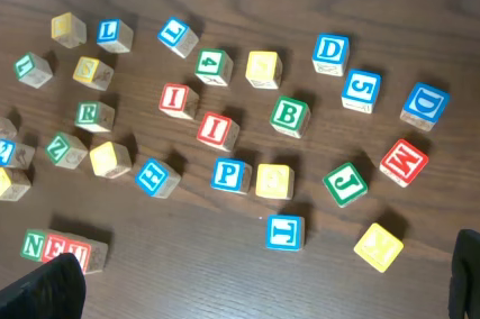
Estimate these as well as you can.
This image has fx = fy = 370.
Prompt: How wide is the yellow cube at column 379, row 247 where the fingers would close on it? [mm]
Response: Approx. 31 mm

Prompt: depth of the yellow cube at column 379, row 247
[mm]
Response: Approx. 306 mm

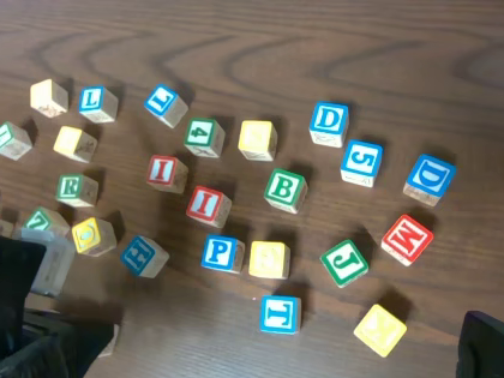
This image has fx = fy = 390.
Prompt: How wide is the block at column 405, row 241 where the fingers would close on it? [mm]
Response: Approx. 30 mm

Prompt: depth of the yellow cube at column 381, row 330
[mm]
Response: Approx. 306 mm

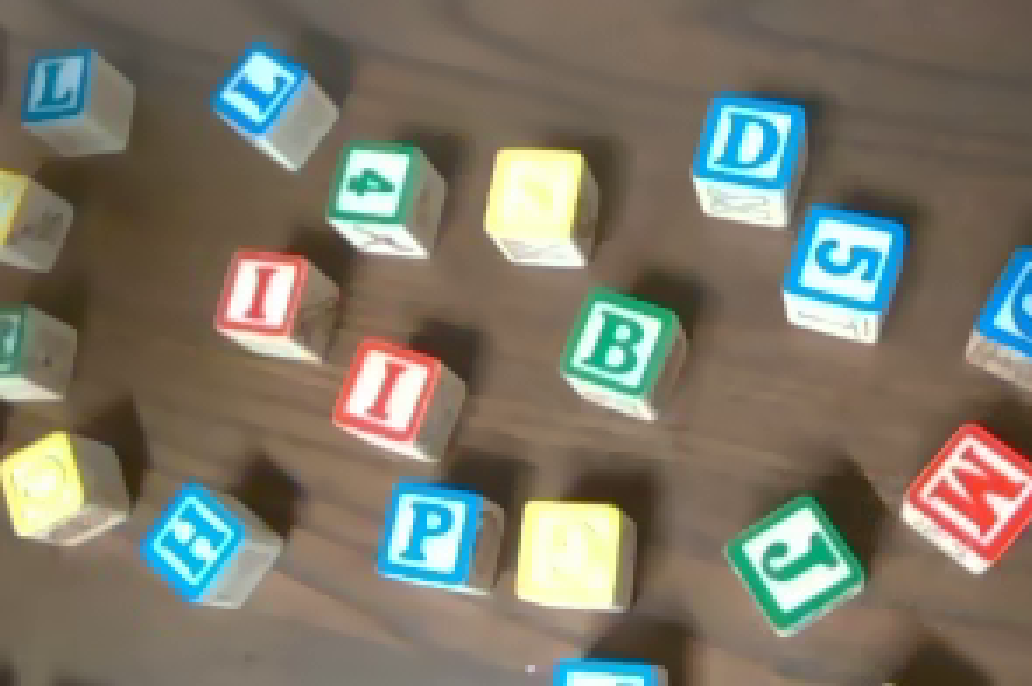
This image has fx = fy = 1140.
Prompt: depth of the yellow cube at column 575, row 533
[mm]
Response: Approx. 347 mm

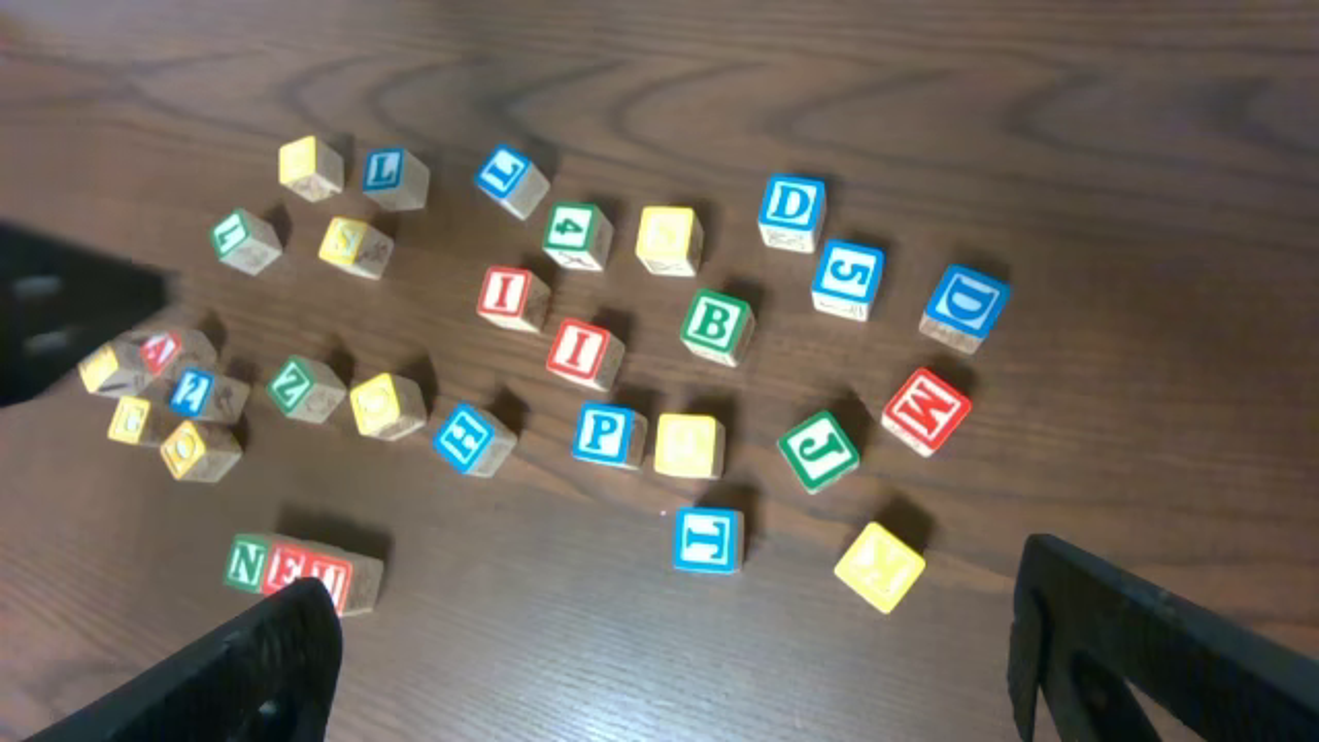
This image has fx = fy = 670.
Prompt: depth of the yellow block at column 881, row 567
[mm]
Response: Approx. 306 mm

